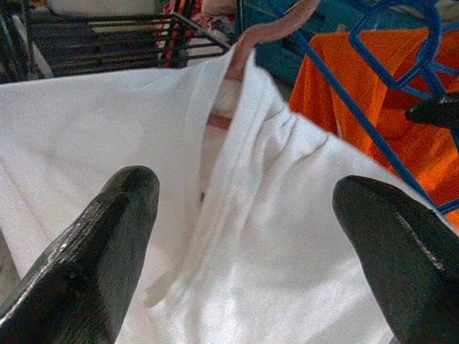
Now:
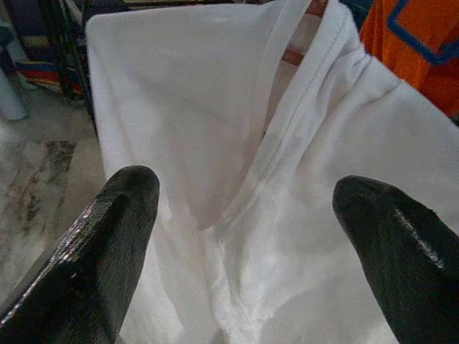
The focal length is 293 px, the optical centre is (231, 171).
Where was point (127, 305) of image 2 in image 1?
on the gripper
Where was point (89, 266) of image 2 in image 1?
on the gripper
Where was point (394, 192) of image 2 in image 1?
on the gripper
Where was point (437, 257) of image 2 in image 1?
on the gripper
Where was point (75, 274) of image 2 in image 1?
on the gripper
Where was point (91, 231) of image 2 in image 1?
on the gripper
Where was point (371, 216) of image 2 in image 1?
on the gripper
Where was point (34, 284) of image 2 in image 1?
on the gripper
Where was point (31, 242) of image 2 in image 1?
out of view
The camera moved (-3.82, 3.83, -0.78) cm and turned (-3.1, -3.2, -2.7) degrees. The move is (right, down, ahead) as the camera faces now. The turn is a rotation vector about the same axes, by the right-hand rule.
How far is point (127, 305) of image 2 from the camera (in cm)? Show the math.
Match in image 1: it moves with the camera, so can't triangulate
Depth by eye ≈ 8.0 cm
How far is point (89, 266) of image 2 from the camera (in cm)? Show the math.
Match in image 1: it moves with the camera, so can't triangulate
Depth by eye ≈ 5.8 cm
